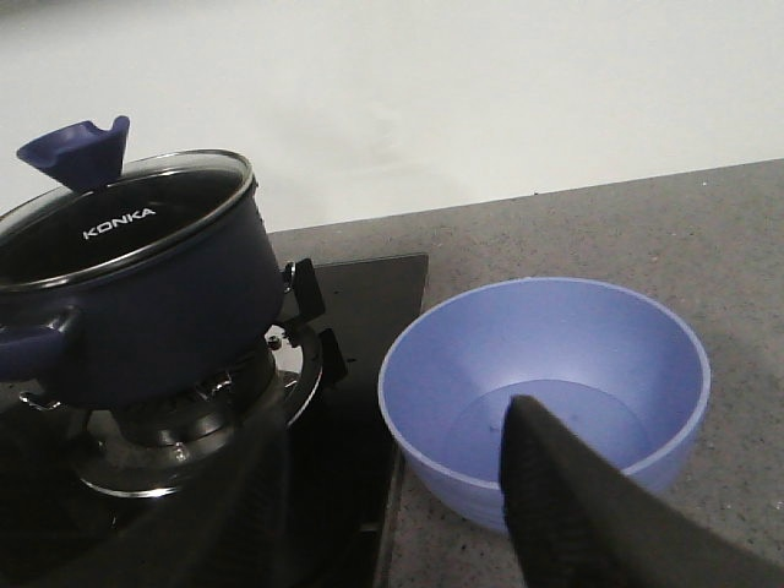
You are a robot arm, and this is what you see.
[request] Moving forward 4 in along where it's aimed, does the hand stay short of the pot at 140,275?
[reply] Yes.
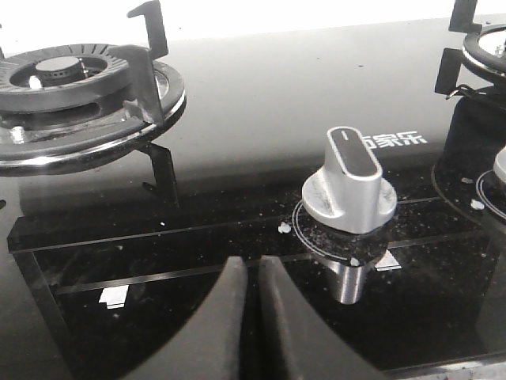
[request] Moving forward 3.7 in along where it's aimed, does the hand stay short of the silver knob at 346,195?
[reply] No.
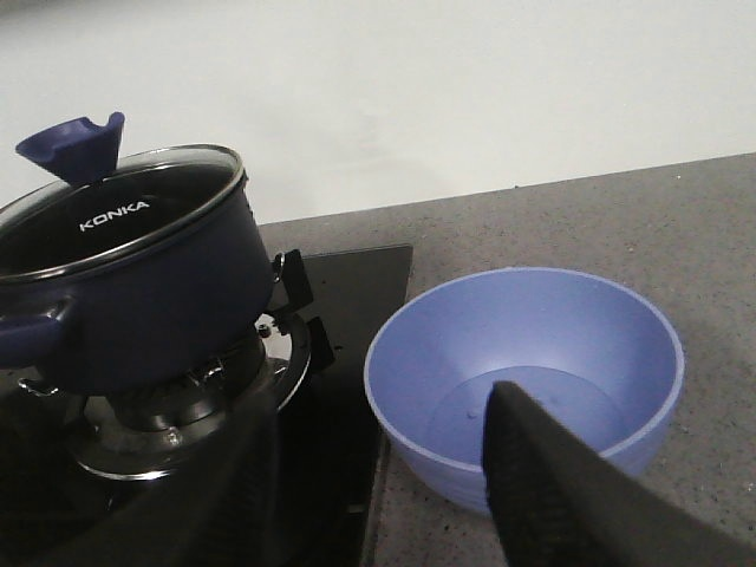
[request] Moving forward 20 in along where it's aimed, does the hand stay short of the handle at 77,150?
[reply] No.
